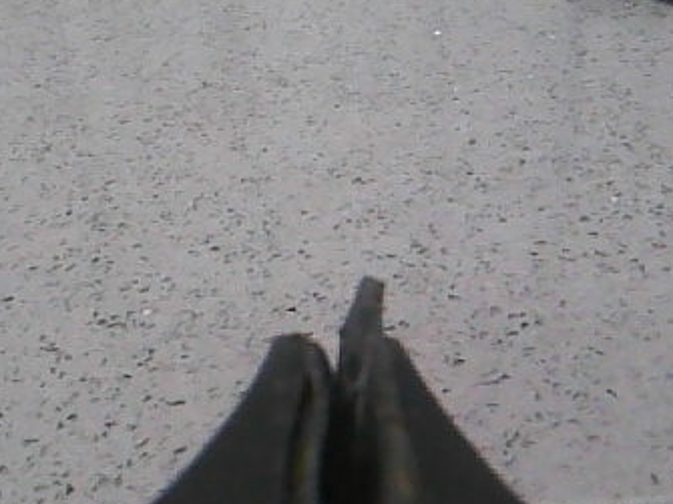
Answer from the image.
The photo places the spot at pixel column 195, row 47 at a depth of 398 mm.
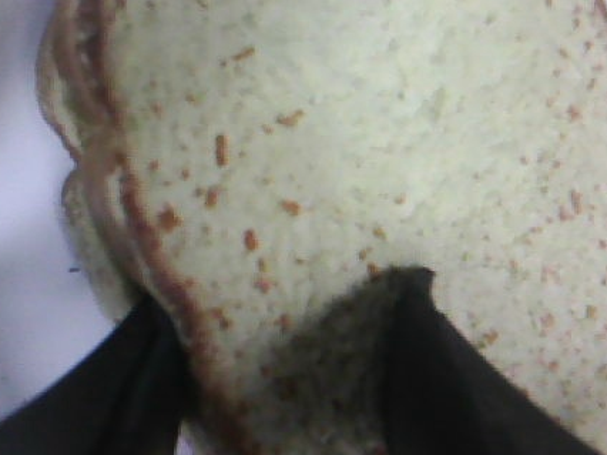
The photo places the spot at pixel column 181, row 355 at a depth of 112 mm.
